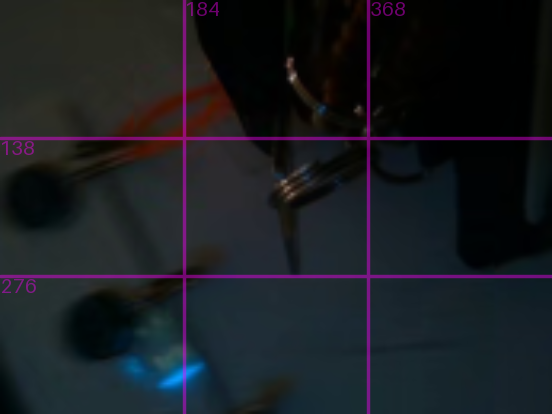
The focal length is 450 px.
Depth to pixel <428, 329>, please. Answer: It's 13.1 centimetres away.
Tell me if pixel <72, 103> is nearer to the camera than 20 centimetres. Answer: yes
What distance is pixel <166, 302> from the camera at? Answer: Roughly 13.7 centimetres from the viewpoint.
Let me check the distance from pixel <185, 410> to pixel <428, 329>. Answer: Looks like 7.7 centimetres.
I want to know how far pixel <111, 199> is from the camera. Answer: Somewhere near 13.9 centimetres.
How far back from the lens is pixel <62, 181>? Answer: Its depth is about 14.0 centimetres.
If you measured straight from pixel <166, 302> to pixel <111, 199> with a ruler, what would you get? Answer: Approximately 3.6 centimetres.
